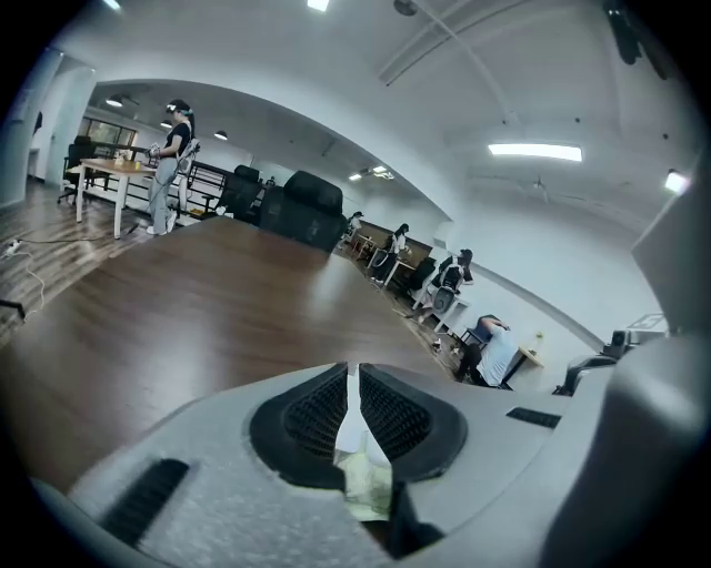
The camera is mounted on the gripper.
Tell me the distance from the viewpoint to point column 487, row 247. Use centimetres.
about 269.7 centimetres

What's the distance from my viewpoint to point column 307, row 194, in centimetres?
about 87.9 centimetres

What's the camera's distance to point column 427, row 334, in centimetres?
about 253.0 centimetres

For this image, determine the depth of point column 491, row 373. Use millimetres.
about 1297 millimetres

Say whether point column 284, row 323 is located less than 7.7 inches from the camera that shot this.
no

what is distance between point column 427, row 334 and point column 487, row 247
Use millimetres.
about 2038 millimetres

